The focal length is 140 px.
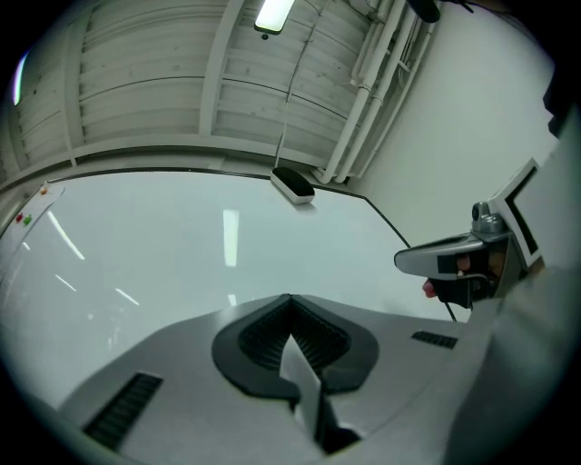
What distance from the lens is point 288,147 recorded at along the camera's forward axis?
133.2cm

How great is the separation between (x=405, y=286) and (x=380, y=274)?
70 mm

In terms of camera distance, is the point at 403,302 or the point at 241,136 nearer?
the point at 403,302

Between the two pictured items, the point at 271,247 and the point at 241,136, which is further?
the point at 241,136

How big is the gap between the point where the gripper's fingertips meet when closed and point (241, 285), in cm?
7.0

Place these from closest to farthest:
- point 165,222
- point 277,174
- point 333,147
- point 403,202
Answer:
point 165,222, point 277,174, point 403,202, point 333,147

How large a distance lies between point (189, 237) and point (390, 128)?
1.806m

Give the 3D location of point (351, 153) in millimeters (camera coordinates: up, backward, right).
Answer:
(754, -1154, 598)

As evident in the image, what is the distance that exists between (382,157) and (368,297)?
156.1 cm

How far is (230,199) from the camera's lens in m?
0.235

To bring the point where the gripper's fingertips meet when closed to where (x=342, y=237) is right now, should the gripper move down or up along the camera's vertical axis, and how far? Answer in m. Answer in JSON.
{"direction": "up", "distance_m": 0.041}

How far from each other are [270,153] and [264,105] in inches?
17.90

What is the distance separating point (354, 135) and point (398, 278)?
5.124 feet

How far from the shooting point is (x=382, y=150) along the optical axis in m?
1.156

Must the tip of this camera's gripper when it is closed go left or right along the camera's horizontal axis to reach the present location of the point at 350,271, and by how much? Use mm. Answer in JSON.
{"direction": "right", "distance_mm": 90}

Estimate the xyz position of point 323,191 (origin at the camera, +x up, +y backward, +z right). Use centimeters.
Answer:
(11.8, -39.0, 10.0)

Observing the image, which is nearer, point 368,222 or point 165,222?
point 165,222

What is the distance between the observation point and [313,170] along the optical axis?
1.472 meters

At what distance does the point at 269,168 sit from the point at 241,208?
46.23 inches

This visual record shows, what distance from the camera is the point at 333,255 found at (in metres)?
0.217

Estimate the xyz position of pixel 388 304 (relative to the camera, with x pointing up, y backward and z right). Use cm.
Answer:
(-11.9, -17.7, 15.9)

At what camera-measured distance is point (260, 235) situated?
20.0cm

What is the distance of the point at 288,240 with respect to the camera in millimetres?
211

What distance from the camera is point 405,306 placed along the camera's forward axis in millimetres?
181

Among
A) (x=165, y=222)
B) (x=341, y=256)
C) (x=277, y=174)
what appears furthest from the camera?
(x=277, y=174)

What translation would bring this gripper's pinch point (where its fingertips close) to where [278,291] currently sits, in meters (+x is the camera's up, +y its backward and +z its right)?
(-0.016, -0.041, -0.021)

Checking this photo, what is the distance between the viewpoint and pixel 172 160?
84.1cm
